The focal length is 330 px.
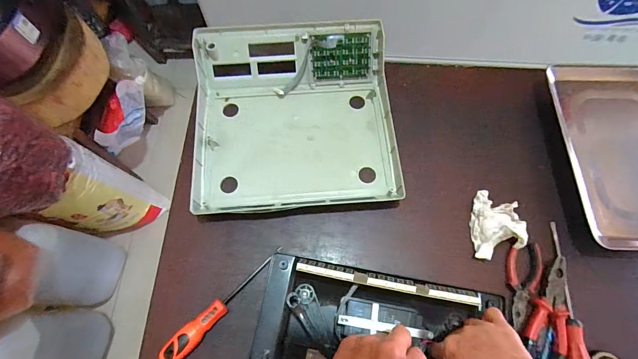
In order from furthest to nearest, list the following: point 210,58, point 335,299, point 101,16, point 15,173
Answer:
point 101,16 → point 15,173 → point 210,58 → point 335,299

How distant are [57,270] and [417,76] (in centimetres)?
106.9

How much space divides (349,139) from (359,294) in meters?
0.270

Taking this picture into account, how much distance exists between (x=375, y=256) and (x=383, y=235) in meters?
0.036

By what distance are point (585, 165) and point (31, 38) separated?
1326 mm

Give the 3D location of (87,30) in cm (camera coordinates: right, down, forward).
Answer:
(-76.0, -48.9, 107.5)

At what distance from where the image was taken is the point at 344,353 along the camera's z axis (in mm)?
324

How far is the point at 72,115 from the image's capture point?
1.025 meters

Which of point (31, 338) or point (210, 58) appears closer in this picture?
point (210, 58)

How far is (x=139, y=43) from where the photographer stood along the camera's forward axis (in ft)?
5.545

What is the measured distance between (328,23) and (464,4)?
89.5 cm

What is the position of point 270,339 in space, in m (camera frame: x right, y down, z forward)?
(-0.066, 0.221, 0.450)

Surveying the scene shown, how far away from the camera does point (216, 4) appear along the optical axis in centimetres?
99.8

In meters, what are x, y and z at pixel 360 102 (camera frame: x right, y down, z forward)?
(0.080, -0.148, 0.627)

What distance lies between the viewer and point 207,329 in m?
0.469

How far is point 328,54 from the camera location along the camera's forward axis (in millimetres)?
614

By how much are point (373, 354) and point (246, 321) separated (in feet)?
0.791

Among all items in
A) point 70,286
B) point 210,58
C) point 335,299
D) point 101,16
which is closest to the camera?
point 335,299

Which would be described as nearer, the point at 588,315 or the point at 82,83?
the point at 588,315

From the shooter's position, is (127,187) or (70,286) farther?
(127,187)

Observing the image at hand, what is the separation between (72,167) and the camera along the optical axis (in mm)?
898

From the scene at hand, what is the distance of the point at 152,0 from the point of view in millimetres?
1428

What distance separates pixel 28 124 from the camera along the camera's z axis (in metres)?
0.798
